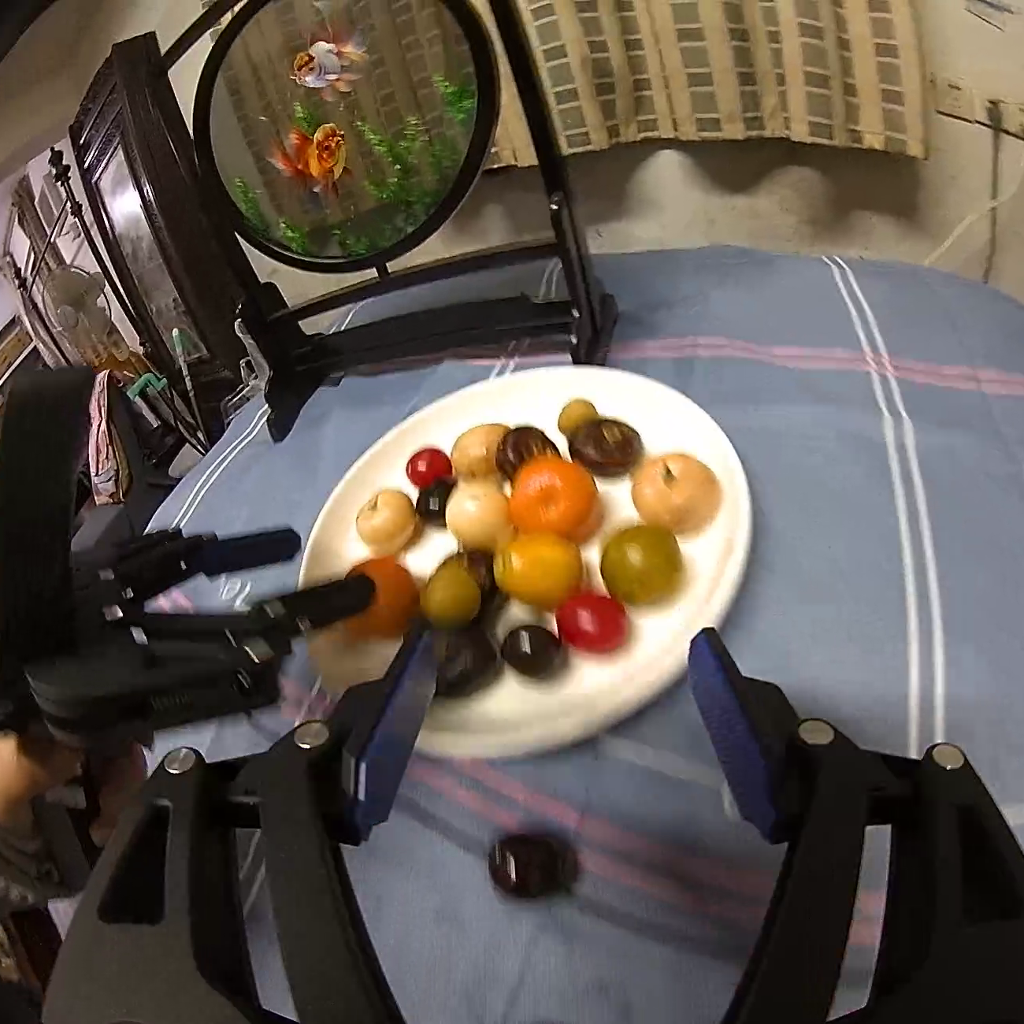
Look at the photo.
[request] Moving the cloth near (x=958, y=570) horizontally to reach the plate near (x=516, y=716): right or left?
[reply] left
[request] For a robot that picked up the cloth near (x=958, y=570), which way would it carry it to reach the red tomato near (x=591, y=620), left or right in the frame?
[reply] left
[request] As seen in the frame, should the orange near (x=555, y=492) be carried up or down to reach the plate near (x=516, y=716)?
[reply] down
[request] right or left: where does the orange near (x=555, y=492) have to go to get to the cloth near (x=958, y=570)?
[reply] right
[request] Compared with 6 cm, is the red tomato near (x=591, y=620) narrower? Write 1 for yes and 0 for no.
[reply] 1
